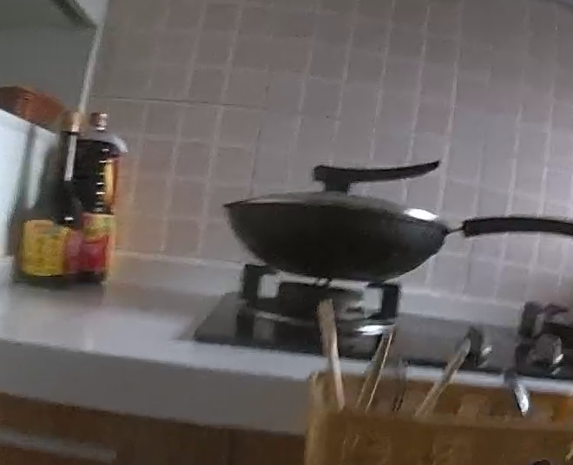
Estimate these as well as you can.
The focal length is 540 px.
Q: Estimate, in the real 3D scene, the distance from point (464, 291) to point (416, 283). Use m. Leave out the unit.
A: 0.104
Q: If you measured from the camera, would point (338, 99) or point (62, 199) be closer?
A: point (62, 199)
Q: From this vantage point, how far off is point (416, 283) in m? Leave out the unit.
A: 1.041
Q: How far is point (464, 291) from where the picture was taken in m? Leave out the unit.
A: 1.043
Q: Can you tell how far point (185, 239) is from the camera in m? Leave out the unit.
A: 1.028
